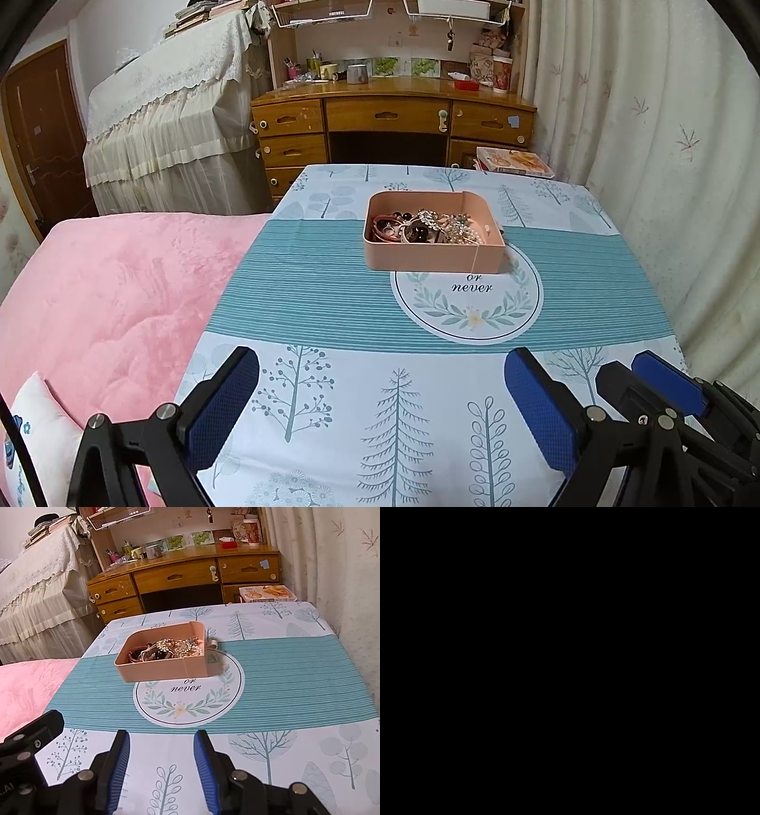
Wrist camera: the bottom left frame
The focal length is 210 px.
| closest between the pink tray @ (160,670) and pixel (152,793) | pixel (152,793) |
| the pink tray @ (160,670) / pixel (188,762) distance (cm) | 17.9 |
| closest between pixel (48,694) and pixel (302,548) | pixel (48,694) |
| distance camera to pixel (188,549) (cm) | 130.3 |
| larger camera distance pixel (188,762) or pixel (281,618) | pixel (281,618) |
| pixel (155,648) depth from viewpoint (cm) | 43.6 |
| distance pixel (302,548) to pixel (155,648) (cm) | 81.9 |
